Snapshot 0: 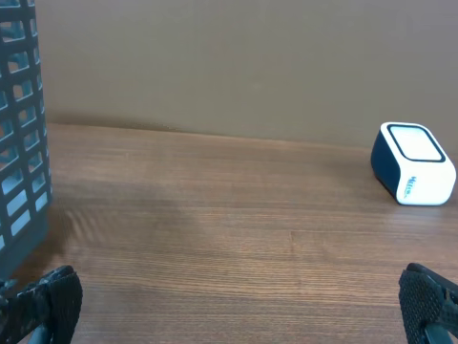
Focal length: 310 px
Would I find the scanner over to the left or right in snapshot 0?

right

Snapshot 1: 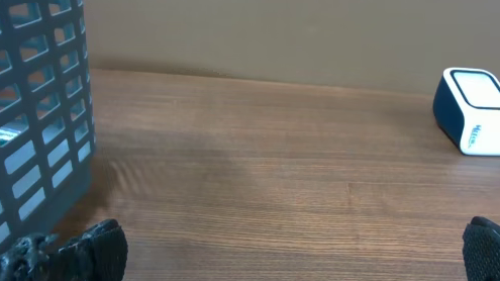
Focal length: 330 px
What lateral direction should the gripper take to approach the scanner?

right

